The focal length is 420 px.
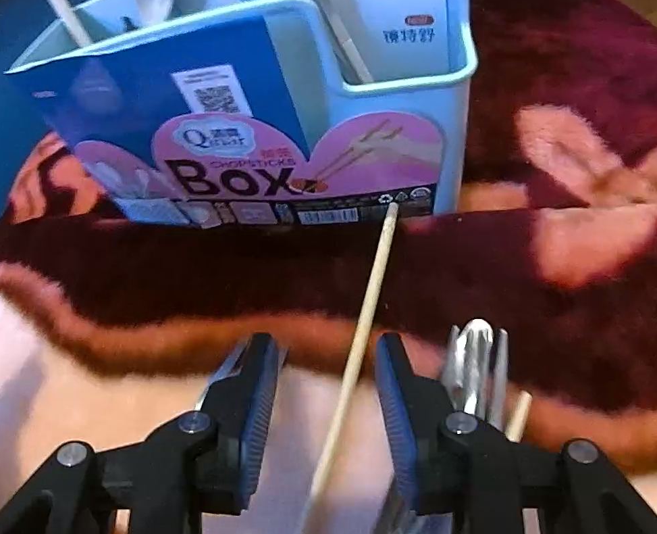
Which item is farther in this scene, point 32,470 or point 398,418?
point 32,470

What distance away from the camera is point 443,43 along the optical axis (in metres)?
0.158

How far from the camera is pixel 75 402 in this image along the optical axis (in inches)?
6.29

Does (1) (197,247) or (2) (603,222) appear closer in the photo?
(2) (603,222)

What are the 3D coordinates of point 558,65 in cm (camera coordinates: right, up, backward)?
(15.5, 13.1, -22.1)

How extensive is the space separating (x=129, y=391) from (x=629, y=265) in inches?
8.55

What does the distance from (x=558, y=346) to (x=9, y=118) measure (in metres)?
0.662

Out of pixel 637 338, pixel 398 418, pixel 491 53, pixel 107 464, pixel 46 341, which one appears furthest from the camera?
pixel 491 53

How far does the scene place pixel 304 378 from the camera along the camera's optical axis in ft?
0.481

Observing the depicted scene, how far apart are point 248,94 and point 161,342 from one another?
11.0cm

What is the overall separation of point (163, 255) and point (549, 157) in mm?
211

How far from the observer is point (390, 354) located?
0.110 m

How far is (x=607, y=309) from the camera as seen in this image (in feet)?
0.438

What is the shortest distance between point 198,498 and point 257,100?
10.9 centimetres

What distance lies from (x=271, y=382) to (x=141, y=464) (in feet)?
0.160

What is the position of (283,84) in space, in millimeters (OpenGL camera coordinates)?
(-13, 54, -114)

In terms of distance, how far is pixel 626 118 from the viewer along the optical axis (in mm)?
187

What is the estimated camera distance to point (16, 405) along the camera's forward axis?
6.45 inches

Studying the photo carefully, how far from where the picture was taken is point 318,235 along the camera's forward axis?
0.599 feet

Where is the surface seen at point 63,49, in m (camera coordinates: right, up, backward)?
(-0.132, 0.106, -0.154)

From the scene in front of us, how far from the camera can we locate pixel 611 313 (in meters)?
0.132

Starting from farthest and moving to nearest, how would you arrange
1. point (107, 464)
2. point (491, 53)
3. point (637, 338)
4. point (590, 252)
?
1. point (491, 53)
2. point (590, 252)
3. point (637, 338)
4. point (107, 464)

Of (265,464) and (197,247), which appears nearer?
(265,464)
